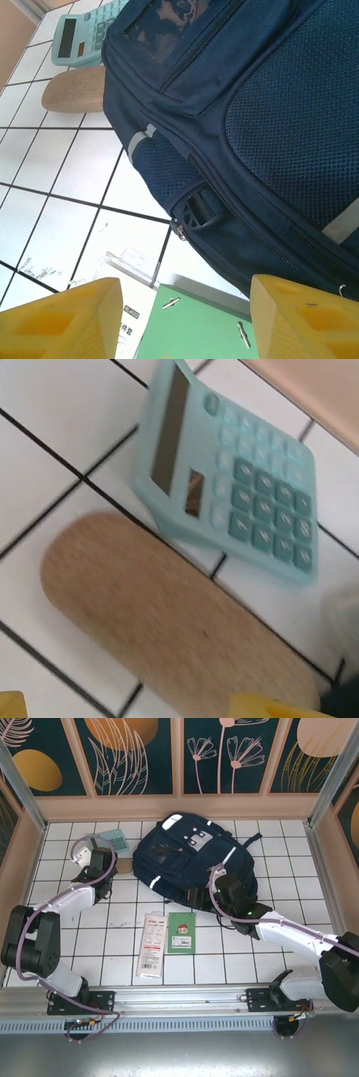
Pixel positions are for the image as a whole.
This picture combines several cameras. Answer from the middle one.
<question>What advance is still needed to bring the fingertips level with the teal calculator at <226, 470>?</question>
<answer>Something like 7.3 inches.</answer>
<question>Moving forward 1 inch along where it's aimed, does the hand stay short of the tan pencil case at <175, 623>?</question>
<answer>Yep.</answer>
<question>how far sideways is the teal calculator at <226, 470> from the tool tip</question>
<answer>My estimate is 2.5 inches right.</answer>
